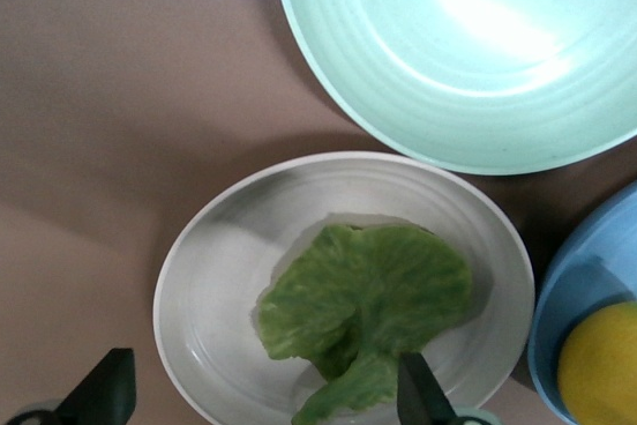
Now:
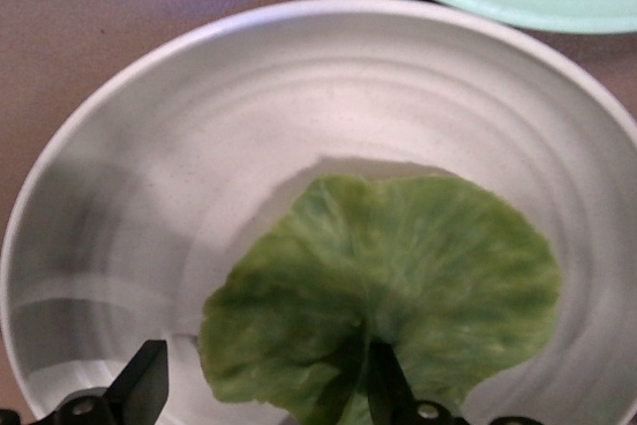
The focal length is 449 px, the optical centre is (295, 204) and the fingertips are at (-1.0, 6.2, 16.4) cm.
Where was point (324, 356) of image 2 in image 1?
[333, 329]
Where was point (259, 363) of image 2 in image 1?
[294, 335]
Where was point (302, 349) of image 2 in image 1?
[320, 326]
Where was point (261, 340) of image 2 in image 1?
[295, 321]
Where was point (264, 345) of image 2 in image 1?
[297, 325]
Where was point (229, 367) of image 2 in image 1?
[276, 338]
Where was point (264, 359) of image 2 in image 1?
[297, 332]
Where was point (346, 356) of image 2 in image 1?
[347, 329]
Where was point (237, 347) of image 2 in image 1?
[281, 326]
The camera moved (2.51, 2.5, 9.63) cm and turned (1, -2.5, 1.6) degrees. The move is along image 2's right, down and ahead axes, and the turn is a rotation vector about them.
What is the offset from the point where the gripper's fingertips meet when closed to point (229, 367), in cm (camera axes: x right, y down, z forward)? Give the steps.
Same point in image 1: (276, 338)
Lens distortion: small
Without the rotation = (276, 338) rotated by (-1, 2.5, -1.6) degrees = (299, 347)
Disparity in x = 299 − 229 = 70 px
Pixels from centre = 299 − 295 = 4 px
Depth = (focal length × move right − pixels from centre × move ahead) ÷ disparity = (449 × 2.51 − 4 × 9.63) ÷ 70 = (1126.99 − 38.52) ÷ 70 = 1088.47 ÷ 70 = 15.5 cm
Right of the camera = (x − centre x) × depth ÷ focal length = (229 − 295) × 15.5 ÷ 449 = -2.3 cm
Down from the camera = (y − centre y) × depth ÷ focal length = (367 − 204) × 15.5 ÷ 449 = 5.6 cm
Offset = (right, down, depth) − fingertips = (-2.3, 5.6, 15.5) − (-1.0, 6.2, 16.4) = (-1.3, -0.6, -0.9) cm
Would closing now pinch that exact spot? yes
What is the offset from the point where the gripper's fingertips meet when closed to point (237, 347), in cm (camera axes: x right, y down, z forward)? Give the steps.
Same point in image 1: (281, 326)
Lens distortion: small
Without the rotation = (281, 326) rotated by (-1, 2.5, -1.6) degrees = (304, 334)
Disparity in x = 304 − 237 = 67 px
Pixels from centre = 304 − 295 = 9 px
Depth = (focal length × move right − pixels from centre × move ahead) ÷ disparity = (449 × 2.51 − 9 × 9.63) ÷ 67 = (1126.99 − 86.67) ÷ 67 = 1040.32 ÷ 67 = 15.5 cm
Right of the camera = (x − centre x) × depth ÷ focal length = (237 − 295) × 15.5 ÷ 449 = -2.0 cm
Down from the camera = (y − centre y) × depth ÷ focal length = (347 − 204) × 15.5 ÷ 449 = 4.9 cm
Offset = (right, down, depth) − fingertips = (-2.0, 4.9, 15.5) − (-1.0, 6.2, 16.4) = (-1.0, -1.3, -0.9) cm
Would closing now pinch that exact spot? maybe
